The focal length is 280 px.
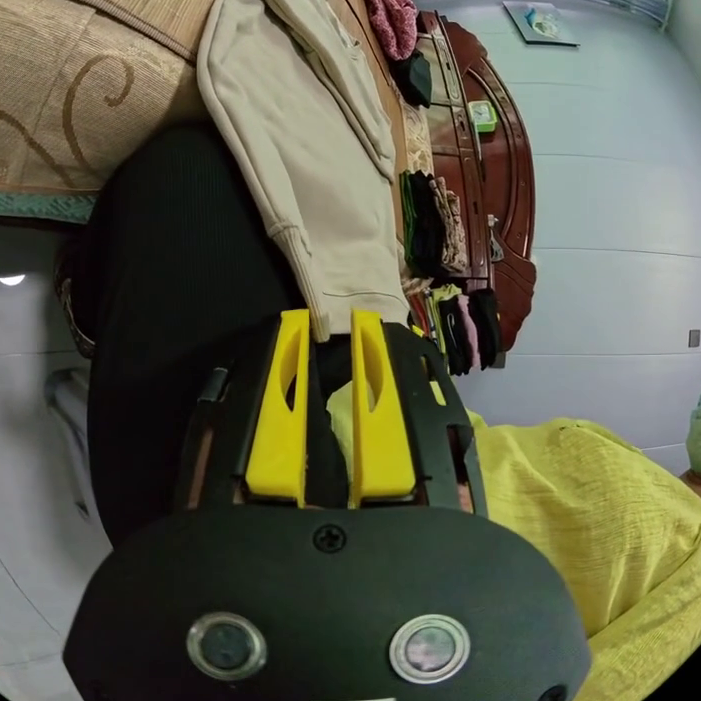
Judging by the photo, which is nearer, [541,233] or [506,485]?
[506,485]

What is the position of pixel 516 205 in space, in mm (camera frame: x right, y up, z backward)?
(873, 715, -1188)

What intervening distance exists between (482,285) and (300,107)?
1.174 m

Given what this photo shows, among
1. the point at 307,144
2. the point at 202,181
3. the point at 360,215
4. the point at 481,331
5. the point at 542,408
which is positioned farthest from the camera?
the point at 542,408

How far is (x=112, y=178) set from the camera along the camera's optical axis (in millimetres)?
166

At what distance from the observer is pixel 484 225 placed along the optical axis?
1193 millimetres

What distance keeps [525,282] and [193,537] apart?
5.142ft

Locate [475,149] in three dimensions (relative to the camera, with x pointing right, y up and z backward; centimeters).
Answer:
(65.9, 99.0, -112.0)

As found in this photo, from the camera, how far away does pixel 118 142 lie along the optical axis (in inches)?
5.32

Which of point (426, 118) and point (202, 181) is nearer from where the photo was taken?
point (202, 181)

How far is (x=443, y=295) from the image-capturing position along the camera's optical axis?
1051 mm

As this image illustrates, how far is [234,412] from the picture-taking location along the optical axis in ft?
0.254

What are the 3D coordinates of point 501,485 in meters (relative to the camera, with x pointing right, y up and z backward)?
(0.140, -0.127, -0.227)

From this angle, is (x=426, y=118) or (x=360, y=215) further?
(x=426, y=118)

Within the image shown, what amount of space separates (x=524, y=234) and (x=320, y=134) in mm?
1326

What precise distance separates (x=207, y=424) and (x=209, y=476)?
0.016 meters

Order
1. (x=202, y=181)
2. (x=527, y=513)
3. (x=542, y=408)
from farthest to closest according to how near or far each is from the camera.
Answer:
(x=542, y=408)
(x=527, y=513)
(x=202, y=181)

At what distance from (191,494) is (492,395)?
5.473 ft

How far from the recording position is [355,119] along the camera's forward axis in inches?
15.97

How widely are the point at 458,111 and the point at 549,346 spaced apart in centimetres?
132.9

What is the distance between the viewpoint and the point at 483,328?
3.443 feet

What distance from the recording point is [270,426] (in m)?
0.076

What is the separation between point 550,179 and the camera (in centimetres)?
113.0
